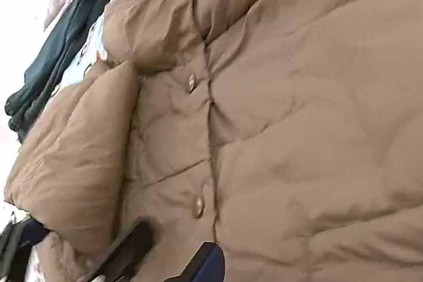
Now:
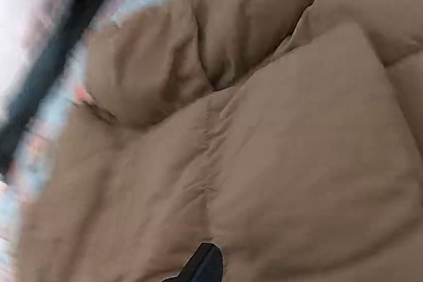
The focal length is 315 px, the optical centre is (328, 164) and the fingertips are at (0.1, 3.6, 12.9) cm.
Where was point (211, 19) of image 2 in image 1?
out of view
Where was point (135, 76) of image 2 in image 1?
[145, 36]
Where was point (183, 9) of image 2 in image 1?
out of view
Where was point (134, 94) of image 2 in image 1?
[144, 49]
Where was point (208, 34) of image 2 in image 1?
[199, 0]
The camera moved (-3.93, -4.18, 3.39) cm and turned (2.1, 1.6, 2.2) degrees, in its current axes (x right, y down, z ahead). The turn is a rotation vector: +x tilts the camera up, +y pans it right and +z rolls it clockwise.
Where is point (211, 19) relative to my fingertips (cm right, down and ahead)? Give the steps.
Match in image 1: out of view, so can't triangulate
Depth by eye ≈ 17.0 cm
Right of the camera ≈ -7.2 cm
Down from the camera ≈ -9.0 cm
Offset = (right, down, depth) − fingertips = (-7.2, -9.0, 17.0) − (0.1, 3.6, 12.9) = (-7.3, -12.6, 4.1) cm
Is that point where the fingertips would close? no
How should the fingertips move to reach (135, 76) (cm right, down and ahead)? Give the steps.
Match in image 1: (145, 36)
Lens distortion: too large to triangulate
Depth by eye ≈ 17.5 cm
Right of the camera ≈ -12.8 cm
Down from the camera ≈ -5.8 cm
Offset = (right, down, depth) − fingertips = (-12.8, -5.8, 17.5) − (0.1, 3.6, 12.9) = (-12.9, -9.4, 4.6) cm
Is that point where the fingertips would close? no
